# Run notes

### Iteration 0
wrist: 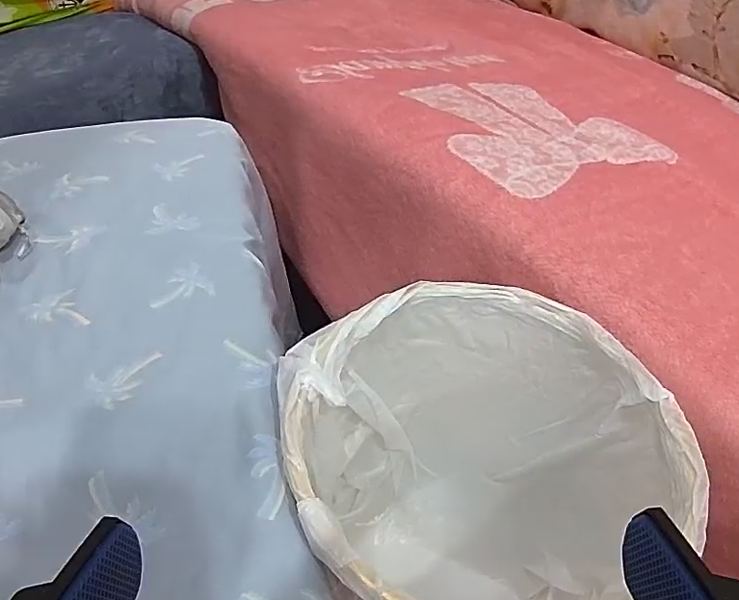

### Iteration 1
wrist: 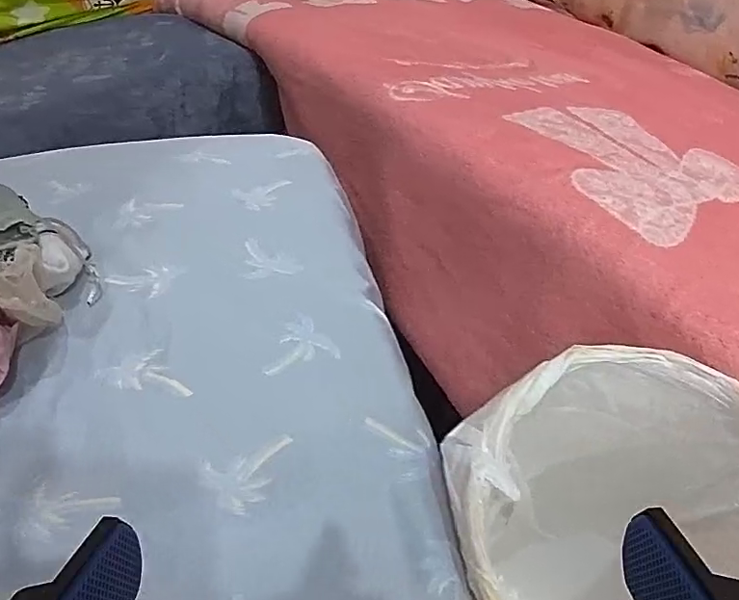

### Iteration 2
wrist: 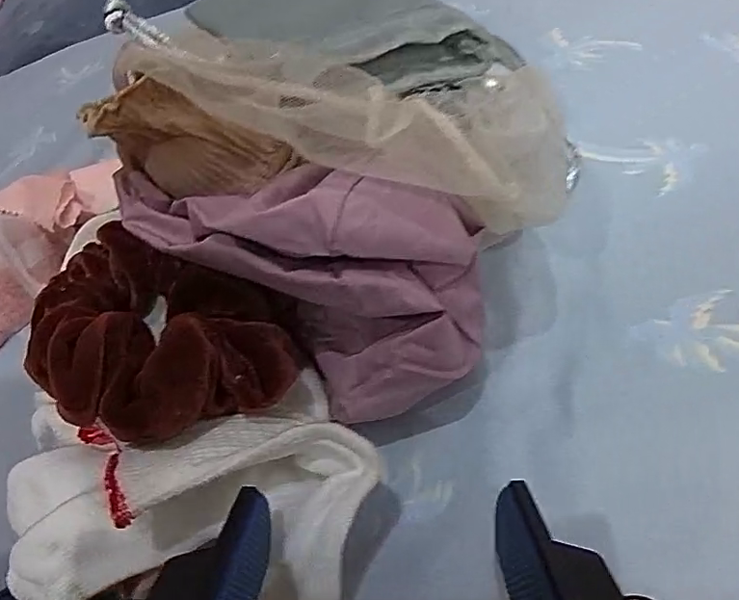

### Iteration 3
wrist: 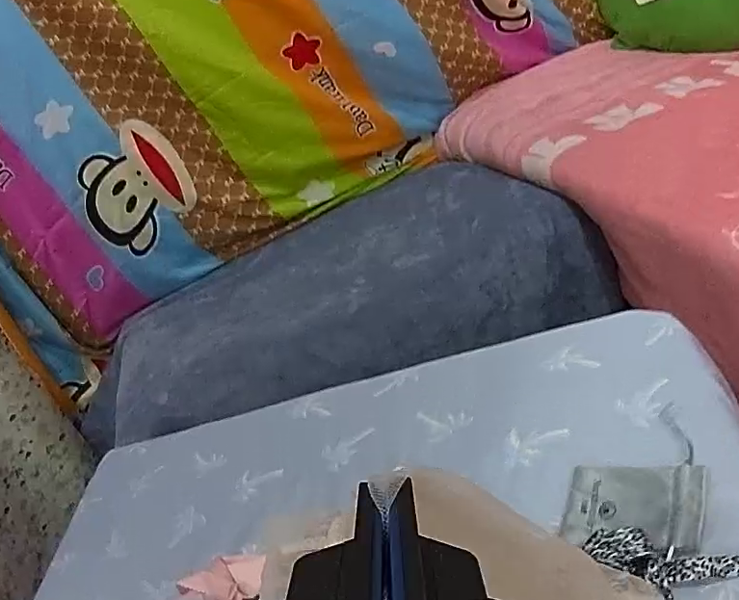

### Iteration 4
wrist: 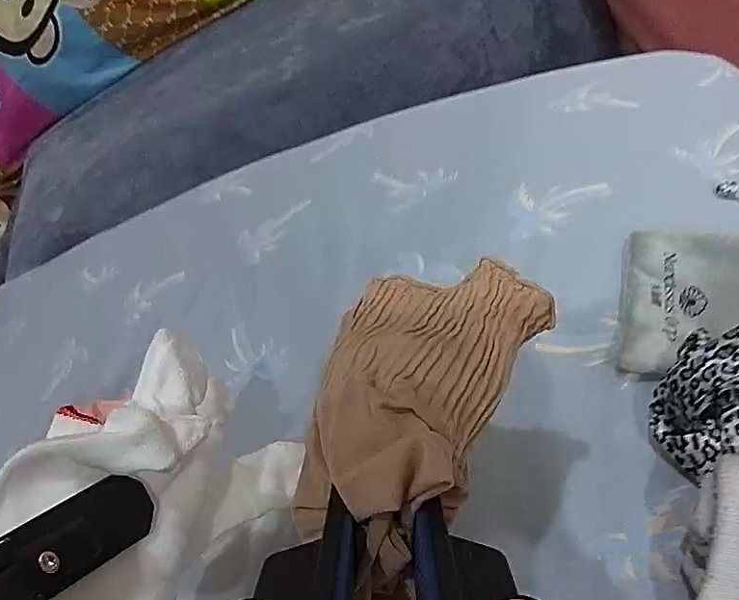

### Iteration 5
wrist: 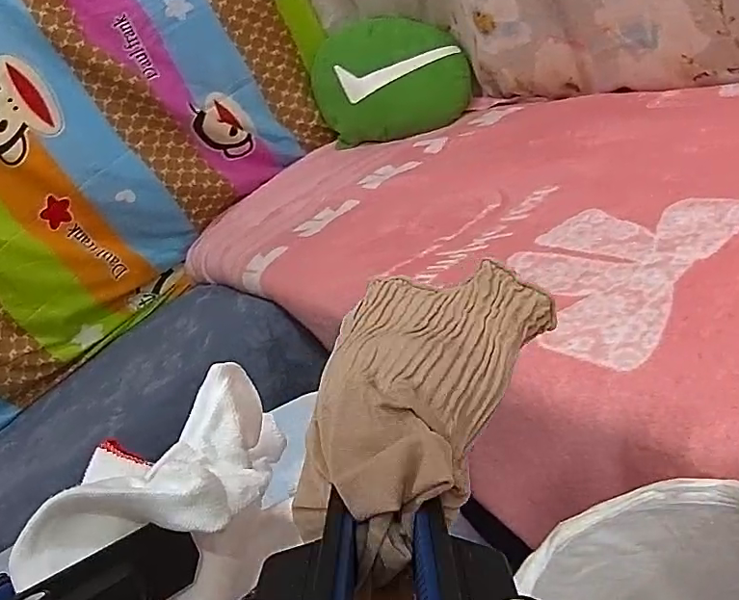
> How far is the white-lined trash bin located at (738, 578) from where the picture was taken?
Seen from the camera, the white-lined trash bin located at (738, 578) lies at a depth of 32 centimetres.
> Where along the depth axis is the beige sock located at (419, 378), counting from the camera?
From the lens, the beige sock located at (419, 378) is about 14 centimetres away.
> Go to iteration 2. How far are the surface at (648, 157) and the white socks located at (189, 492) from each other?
From the surface at (648, 157) to the white socks located at (189, 492) it is 20 centimetres.
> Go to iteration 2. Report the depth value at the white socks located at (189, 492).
The white socks located at (189, 492) sits 12 centimetres from the camera.
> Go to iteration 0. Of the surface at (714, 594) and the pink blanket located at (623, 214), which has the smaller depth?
Of the surface at (714, 594) and the pink blanket located at (623, 214), nearest the camera position is the surface at (714, 594).
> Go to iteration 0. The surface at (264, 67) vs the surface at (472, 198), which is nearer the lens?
Measured from the camera, the closer of the surface at (264, 67) and the surface at (472, 198) is the surface at (472, 198).
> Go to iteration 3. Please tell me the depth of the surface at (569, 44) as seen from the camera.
The distance from the camera to the surface at (569, 44) is 109 centimetres.
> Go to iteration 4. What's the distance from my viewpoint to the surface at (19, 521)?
The range from the camera to the surface at (19, 521) is 15 centimetres.
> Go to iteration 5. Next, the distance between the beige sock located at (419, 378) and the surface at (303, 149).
Straight-line distance, the beige sock located at (419, 378) to the surface at (303, 149): 126 centimetres.
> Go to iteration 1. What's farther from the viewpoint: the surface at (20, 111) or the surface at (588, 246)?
Of the surface at (20, 111) and the surface at (588, 246), the one sitting further away is the surface at (20, 111).
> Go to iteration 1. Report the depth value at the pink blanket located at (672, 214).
The distance between the lens and the pink blanket located at (672, 214) is 45 centimetres.
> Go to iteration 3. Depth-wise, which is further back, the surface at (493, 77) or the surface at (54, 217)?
Of the surface at (493, 77) and the surface at (54, 217), the camera is farther from the surface at (493, 77).
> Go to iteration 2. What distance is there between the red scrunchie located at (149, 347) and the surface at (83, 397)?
The Euclidean distance from the red scrunchie located at (149, 347) to the surface at (83, 397) measures 2 centimetres.
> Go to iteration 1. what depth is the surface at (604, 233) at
From where the picture was taken, the surface at (604, 233) is about 42 centimetres away.
